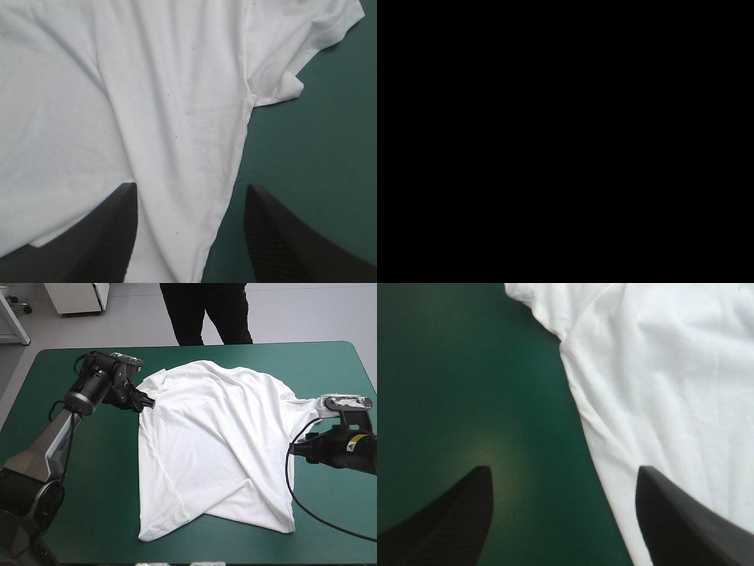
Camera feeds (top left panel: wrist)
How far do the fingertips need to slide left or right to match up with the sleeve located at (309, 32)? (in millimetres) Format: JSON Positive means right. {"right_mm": 151}
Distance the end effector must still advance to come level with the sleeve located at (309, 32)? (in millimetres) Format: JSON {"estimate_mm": 287}
